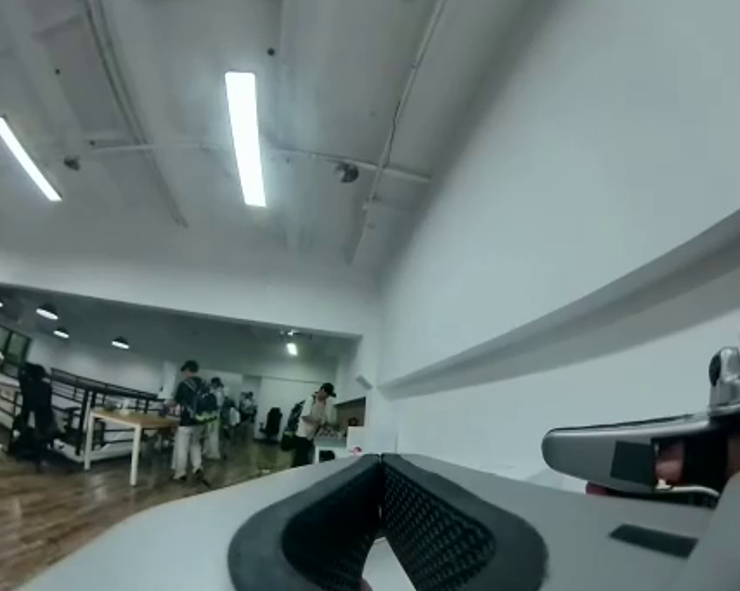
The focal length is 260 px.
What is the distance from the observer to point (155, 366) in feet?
14.042

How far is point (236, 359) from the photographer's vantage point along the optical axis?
4.772 metres

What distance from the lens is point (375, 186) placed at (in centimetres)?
221.5

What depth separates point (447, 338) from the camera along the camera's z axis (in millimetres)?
1461

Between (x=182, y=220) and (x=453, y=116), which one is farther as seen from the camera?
(x=182, y=220)

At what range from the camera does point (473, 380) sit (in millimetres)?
1392

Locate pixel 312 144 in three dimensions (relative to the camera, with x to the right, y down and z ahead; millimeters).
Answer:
(-507, -1346, 2185)

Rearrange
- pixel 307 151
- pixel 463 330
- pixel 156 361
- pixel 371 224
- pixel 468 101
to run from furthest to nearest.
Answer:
pixel 156 361
pixel 371 224
pixel 307 151
pixel 468 101
pixel 463 330

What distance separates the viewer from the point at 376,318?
10.800ft

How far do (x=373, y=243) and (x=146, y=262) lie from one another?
117.79 inches

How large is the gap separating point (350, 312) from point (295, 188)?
156.7 cm

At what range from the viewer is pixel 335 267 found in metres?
3.467

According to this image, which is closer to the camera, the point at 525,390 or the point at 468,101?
the point at 525,390

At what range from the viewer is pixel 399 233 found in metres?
2.871

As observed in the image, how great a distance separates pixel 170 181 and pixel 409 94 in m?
2.690

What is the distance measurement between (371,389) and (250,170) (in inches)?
98.72

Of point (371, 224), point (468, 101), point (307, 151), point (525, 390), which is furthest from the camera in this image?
point (371, 224)

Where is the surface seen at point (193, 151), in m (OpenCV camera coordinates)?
(-1.765, -1.484, 2.244)

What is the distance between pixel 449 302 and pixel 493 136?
3.259ft

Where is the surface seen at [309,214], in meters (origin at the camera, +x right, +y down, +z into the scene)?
(-0.679, -0.922, 2.894)

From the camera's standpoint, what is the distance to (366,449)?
217.3 cm

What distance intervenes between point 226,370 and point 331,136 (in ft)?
14.785

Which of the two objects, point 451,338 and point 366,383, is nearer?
point 451,338
